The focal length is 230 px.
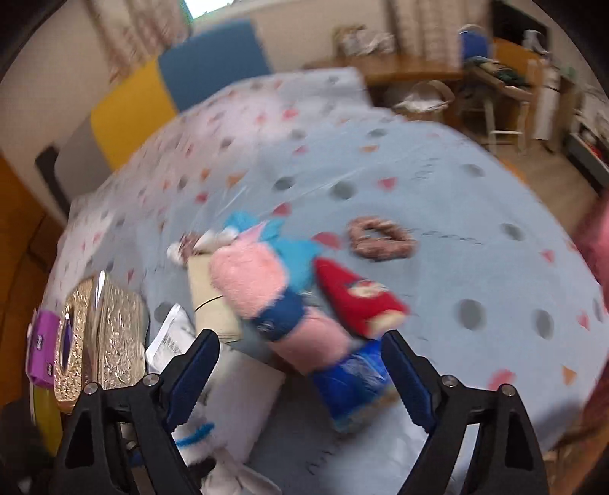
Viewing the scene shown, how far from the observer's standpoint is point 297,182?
32.9cm

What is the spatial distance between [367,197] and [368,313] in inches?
6.80

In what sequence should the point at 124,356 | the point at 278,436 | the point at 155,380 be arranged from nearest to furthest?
the point at 155,380 → the point at 278,436 → the point at 124,356

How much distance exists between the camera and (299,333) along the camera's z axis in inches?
6.41

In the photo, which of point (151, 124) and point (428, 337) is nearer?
point (428, 337)

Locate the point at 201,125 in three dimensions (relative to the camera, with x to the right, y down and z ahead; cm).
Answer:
(-23.5, -34.1, 45.7)

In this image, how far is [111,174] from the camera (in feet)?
2.337

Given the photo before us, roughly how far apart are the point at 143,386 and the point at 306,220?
256mm

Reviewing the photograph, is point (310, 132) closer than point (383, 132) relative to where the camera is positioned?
No

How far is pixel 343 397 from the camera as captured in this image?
149 millimetres

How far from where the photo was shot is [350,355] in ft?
0.547

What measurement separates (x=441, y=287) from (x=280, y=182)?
0.264 m

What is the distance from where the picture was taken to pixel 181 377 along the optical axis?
72 mm

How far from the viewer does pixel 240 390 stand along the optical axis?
0.189 m

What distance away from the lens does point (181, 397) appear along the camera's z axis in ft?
0.223

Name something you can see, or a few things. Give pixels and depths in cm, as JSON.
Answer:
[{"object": "blue tissue pack", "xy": [354, 385], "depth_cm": 15.2}, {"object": "pink scrunchie", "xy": [381, 238], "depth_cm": 23.1}, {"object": "pink roll", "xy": [305, 328], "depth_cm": 16.4}, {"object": "blue patterned bedspread", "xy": [438, 190], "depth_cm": 25.8}]

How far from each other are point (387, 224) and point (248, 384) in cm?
21.1

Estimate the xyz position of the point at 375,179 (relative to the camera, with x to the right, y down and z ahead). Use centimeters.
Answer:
(10.5, -11.9, 29.4)
